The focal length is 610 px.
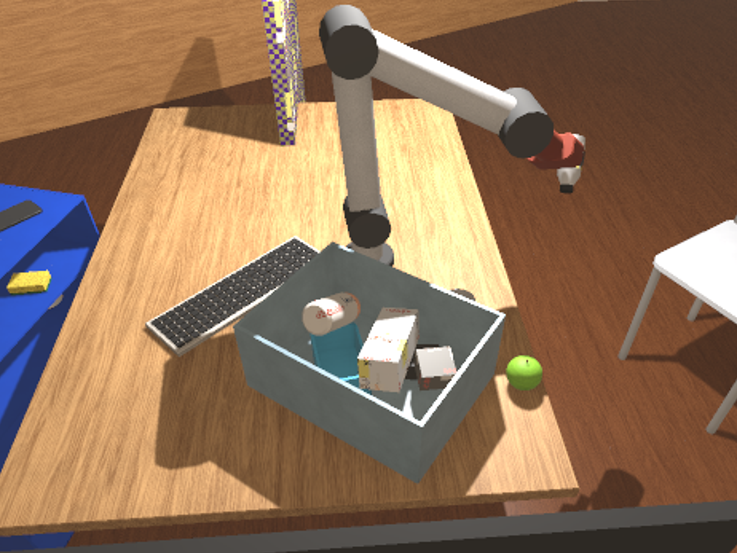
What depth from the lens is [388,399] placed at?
3.880 ft

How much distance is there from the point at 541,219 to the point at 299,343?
1.885m

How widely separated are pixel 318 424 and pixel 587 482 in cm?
109.4

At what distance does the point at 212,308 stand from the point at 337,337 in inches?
12.13

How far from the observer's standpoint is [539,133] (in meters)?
1.174

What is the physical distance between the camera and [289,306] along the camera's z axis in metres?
1.230

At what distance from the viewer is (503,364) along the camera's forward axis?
1.249m

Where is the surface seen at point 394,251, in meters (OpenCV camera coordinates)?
(0.066, -0.063, 1.539)

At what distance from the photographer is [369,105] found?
1.207 m

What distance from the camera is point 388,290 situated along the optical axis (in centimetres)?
126.4

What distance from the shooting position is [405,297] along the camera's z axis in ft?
4.078

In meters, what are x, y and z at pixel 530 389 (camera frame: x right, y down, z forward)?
(0.317, 0.222, 1.176)

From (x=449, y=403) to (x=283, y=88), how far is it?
3.861ft

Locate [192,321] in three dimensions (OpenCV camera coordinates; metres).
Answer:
(-0.385, 0.099, 1.338)

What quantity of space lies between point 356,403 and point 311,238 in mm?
666

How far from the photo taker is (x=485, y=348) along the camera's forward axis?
1086 millimetres

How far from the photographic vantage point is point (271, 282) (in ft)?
4.701

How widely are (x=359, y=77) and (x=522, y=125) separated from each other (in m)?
0.315
